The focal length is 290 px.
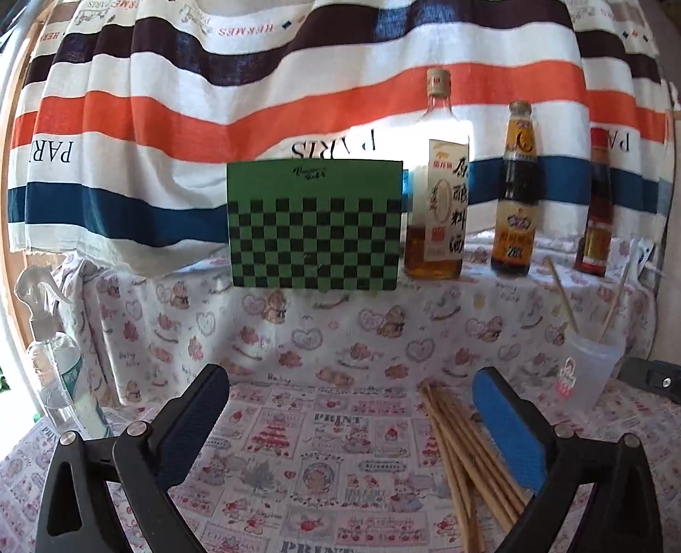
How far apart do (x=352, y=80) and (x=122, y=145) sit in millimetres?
324

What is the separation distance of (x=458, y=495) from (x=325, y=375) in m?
0.211

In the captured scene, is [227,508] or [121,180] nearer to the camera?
[227,508]

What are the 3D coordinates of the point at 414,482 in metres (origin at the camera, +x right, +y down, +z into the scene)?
(0.065, 0.184, 0.205)

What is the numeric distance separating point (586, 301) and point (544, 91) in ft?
0.989

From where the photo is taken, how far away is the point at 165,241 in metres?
0.337

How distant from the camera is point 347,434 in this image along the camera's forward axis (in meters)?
0.272

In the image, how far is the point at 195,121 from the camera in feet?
1.019

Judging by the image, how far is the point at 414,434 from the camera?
0.268m

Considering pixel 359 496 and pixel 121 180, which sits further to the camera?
pixel 121 180

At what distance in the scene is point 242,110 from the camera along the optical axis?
319mm

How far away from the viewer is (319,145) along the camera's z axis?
0.372 meters

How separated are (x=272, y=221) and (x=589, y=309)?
1.462ft

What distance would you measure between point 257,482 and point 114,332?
1.018ft

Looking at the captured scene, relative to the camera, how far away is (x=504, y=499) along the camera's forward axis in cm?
16.2

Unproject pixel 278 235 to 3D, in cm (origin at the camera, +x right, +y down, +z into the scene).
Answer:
(-6.0, -4.0, 27.5)

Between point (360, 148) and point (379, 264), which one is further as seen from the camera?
point (360, 148)

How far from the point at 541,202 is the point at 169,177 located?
48.5 centimetres

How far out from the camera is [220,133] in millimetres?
329

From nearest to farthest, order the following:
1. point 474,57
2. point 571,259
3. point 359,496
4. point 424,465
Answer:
point 359,496
point 424,465
point 474,57
point 571,259

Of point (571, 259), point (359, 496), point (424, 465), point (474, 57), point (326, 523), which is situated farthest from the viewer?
point (571, 259)

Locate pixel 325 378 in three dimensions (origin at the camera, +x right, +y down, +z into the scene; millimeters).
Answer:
(-19, 126, 344)

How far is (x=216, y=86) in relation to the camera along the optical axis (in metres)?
0.320
